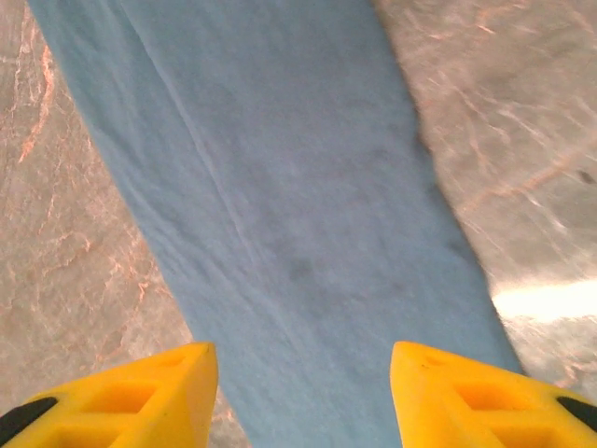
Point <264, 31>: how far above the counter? 0.0 in
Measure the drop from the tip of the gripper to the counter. 4.4 in
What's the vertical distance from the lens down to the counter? 7.2 in
